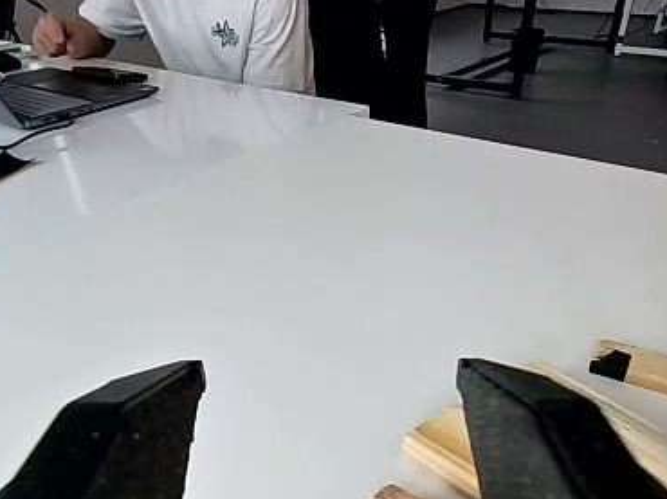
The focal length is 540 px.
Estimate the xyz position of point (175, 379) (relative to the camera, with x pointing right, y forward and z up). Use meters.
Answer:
(-0.026, 0.087, -0.021)

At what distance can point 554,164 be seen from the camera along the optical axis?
23.84 inches

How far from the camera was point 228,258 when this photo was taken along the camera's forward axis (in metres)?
0.460

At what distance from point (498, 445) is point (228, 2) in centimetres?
101.7

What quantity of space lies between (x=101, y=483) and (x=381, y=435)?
24.8cm

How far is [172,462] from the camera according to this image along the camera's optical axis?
79mm

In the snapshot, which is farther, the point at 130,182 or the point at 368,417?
the point at 130,182

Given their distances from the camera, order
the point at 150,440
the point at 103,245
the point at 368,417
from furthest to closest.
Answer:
1. the point at 103,245
2. the point at 368,417
3. the point at 150,440

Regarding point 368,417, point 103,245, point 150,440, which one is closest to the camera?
point 150,440

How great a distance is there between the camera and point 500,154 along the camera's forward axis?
2.107 feet

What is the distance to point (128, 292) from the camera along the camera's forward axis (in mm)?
420

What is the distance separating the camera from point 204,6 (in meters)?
0.991

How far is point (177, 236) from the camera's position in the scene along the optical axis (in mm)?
497

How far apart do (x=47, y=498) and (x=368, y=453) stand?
241 mm

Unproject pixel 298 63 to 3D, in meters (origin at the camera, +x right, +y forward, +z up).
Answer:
(-0.064, 1.023, 0.320)

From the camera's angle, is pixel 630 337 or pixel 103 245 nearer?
pixel 630 337

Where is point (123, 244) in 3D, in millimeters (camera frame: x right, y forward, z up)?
(-188, 487, 4)

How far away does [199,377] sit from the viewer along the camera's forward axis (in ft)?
0.319

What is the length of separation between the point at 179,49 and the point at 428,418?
3.067ft

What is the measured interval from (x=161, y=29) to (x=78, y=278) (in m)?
0.746

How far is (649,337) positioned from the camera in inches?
13.78

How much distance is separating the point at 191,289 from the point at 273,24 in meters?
0.688
